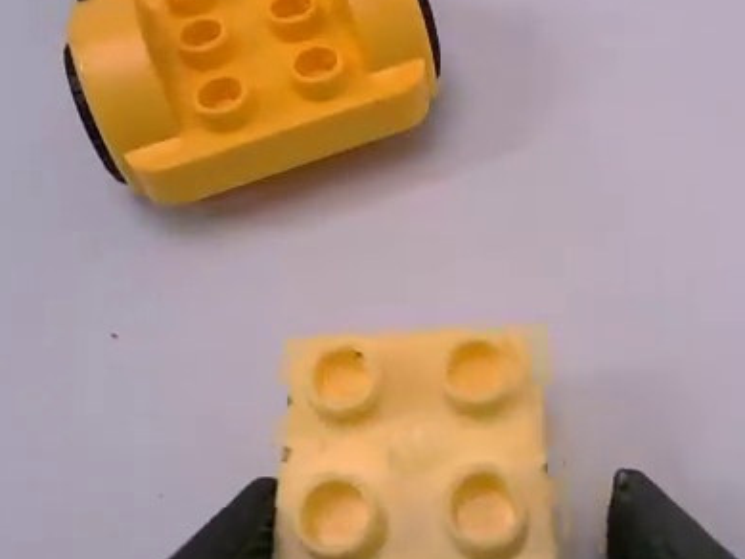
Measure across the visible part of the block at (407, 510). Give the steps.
Real size ~ 3.1 cm
Opposite edges: (278, 510), (554, 510)
Size in pixels = 554 - 278 = 276 px
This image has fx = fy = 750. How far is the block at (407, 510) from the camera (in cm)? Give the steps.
Depth = focal length * real size / size in pixels = 750 * 3.1 / 276 = 8.4 cm
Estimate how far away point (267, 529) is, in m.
0.082
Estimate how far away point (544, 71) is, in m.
0.151
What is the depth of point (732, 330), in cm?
11.6
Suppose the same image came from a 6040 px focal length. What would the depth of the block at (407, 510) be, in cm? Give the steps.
Depth = focal length * real size / size in pixels = 6040 * 3.1 / 276 = 67.8 cm
